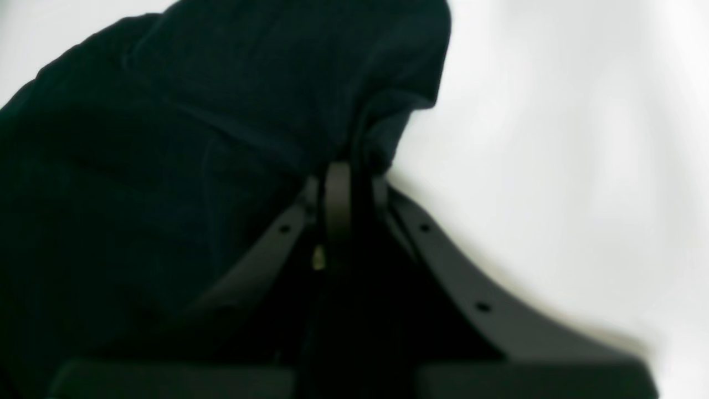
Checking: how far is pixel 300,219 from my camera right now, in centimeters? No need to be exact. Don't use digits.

nine centimetres

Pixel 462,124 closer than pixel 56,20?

yes

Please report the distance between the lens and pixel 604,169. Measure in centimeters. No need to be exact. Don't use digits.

nine centimetres

